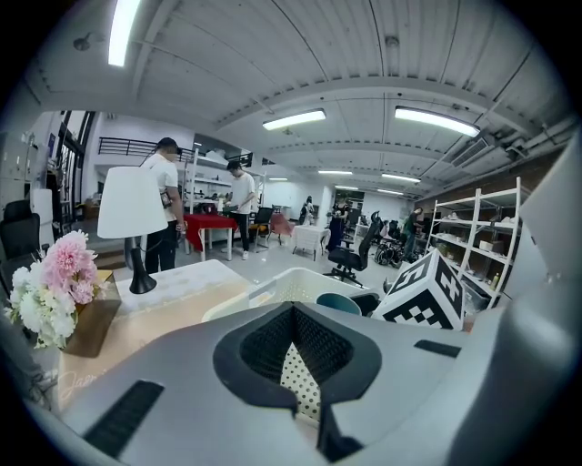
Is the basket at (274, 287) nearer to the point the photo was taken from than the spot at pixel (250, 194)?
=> yes
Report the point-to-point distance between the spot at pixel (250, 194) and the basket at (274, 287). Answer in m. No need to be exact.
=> 2.2
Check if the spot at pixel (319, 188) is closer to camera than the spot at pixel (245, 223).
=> no
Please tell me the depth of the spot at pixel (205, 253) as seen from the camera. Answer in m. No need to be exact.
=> 2.4
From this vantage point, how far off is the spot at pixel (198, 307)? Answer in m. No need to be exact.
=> 0.3
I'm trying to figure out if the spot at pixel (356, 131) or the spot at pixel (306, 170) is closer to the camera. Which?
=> spot at pixel (356, 131)
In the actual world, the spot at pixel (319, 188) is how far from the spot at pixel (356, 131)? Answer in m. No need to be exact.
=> 2.6
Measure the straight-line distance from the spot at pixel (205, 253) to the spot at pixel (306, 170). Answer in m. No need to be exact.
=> 4.4
